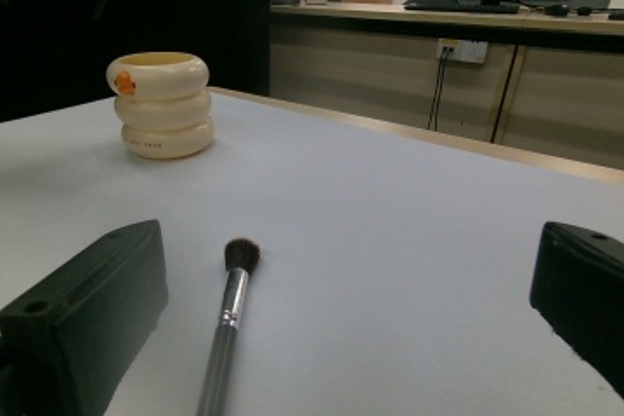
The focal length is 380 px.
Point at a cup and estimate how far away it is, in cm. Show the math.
Pixel: (156, 80)
Opposite edges: (114, 109), (211, 100)
Apparent size = sqrt((211 - 114)**2 + (109 - 100)**2) = 97 px
Real size ~ 9.8 cm
Depth = focal length * real size / apparent size = 380 * 9.8 / 97 = 38.4 cm
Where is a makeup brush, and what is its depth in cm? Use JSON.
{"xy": [241, 250], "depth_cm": 25.3}
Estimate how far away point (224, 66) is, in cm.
132.9
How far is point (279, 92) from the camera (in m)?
1.898
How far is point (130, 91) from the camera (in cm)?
36.5
